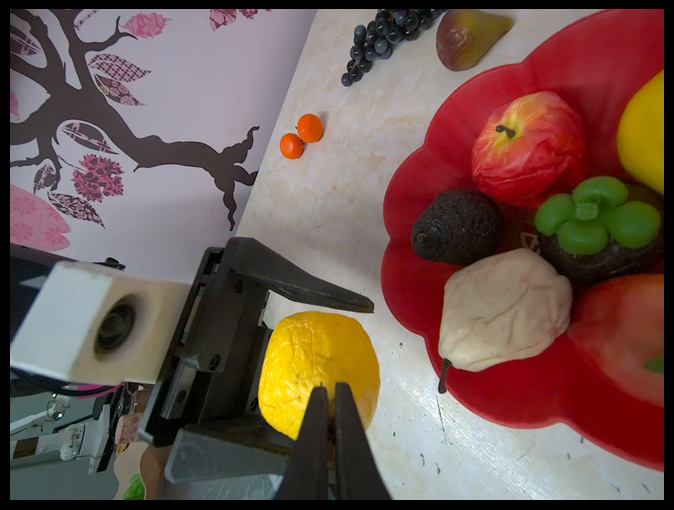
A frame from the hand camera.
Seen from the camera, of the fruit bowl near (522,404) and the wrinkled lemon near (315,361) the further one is the fruit bowl.
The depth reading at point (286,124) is 23 inches.
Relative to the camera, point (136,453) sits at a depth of 23 inches.
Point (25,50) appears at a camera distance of 16 inches.
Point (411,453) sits 10 inches from the camera.
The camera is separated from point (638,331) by 5 inches.
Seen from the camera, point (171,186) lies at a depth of 24 inches.
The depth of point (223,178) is 26 inches.
